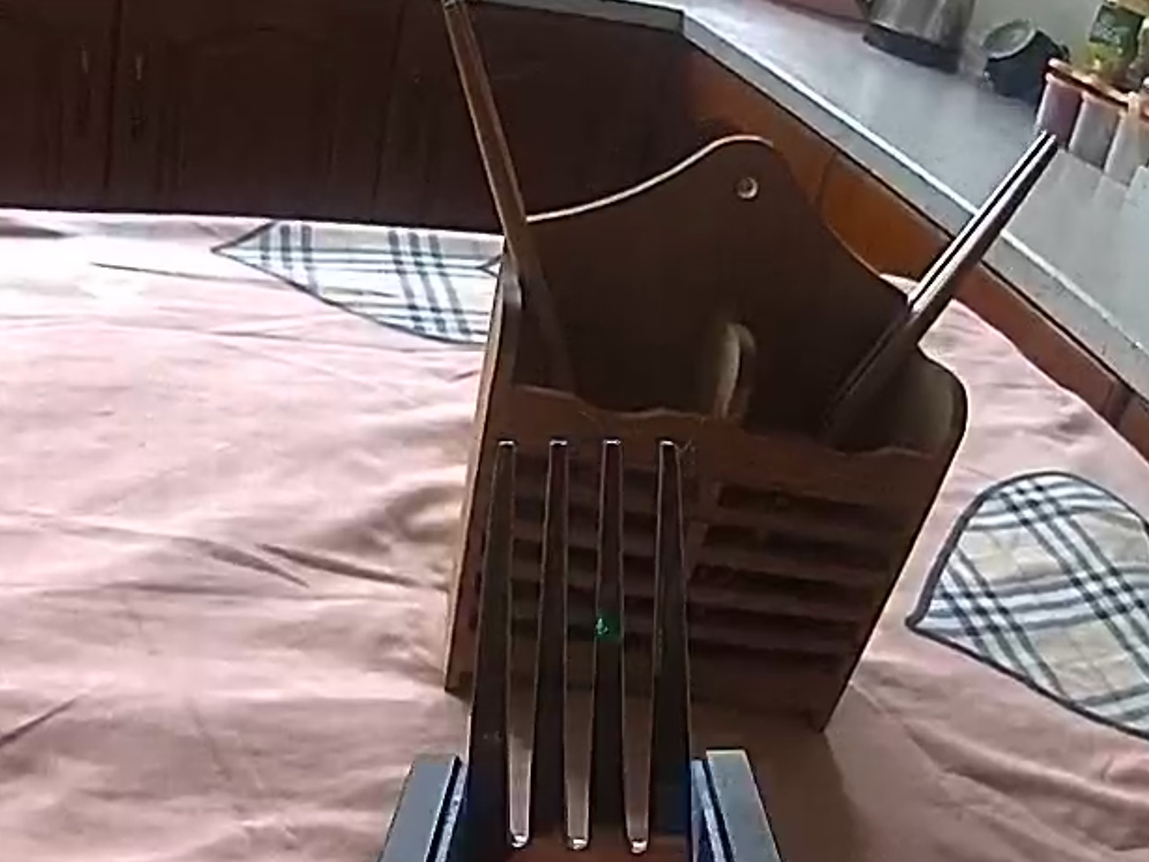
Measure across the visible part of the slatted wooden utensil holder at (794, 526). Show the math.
Actual span ≈ 14.8 cm
Opposite edges: (478, 396), (951, 459)
Span in pixels = √((951 − 478)² + (459 − 396)²) = 477 px
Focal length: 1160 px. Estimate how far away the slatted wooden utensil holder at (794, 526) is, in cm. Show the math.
Distance from the camera = focal length × actual span ÷ span in pixels = 1160 × 14.8 ÷ 477 = 36.0 cm
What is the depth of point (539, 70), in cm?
141.6
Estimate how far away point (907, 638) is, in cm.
46.5
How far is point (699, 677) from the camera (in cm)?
39.6
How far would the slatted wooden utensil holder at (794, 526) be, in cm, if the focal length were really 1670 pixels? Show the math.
Distance from the camera = focal length × actual span ÷ span in pixels = 1670 × 14.8 ÷ 477 = 51.8 cm
